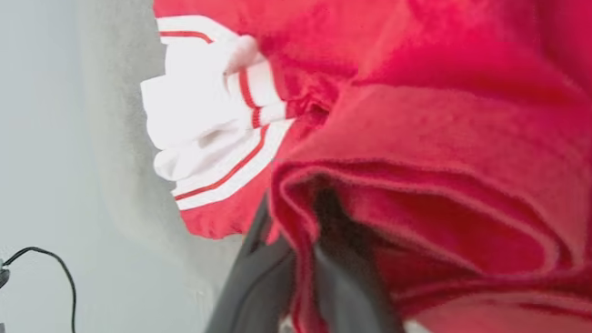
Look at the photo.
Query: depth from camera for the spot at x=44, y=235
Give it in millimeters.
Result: 879 millimetres
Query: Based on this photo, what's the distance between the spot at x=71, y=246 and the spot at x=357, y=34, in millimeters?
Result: 899 millimetres
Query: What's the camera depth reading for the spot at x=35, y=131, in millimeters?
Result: 860 millimetres
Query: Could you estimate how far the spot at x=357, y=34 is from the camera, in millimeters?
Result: 172 millimetres
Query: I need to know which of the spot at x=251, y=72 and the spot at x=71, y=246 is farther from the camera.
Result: the spot at x=71, y=246
